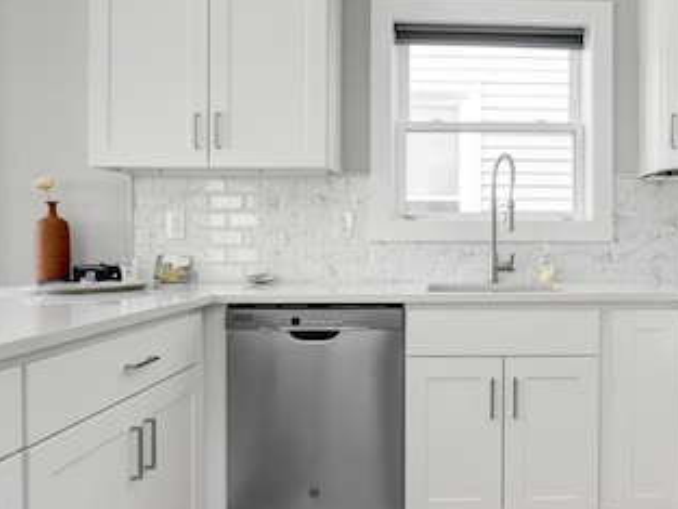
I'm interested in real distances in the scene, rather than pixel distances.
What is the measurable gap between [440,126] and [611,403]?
143 cm

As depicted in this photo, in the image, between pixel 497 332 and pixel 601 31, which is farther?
pixel 601 31

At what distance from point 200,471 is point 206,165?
114cm

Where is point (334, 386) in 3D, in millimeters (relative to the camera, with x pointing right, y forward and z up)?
(0, 2523, -469)

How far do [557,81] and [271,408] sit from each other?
6.22ft

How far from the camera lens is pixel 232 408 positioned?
8.50ft

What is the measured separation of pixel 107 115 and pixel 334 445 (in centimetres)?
153

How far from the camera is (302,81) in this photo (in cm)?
278

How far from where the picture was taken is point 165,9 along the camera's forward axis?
2.86 m

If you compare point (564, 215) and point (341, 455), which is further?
point (564, 215)

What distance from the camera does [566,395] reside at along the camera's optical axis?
2.42m

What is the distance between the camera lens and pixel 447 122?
3125mm

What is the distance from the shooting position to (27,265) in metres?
3.37

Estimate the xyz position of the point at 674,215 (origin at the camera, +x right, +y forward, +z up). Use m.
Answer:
(1.50, 2.87, 0.17)

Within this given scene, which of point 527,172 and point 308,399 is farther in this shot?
point 527,172

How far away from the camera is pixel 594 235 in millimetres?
2926

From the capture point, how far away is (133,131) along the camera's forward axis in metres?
2.90

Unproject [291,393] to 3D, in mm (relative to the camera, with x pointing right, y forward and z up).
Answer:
(-151, 2551, -492)

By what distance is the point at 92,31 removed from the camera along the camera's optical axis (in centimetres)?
290

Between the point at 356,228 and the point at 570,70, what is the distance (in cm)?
123

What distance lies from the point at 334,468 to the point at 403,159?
1386mm
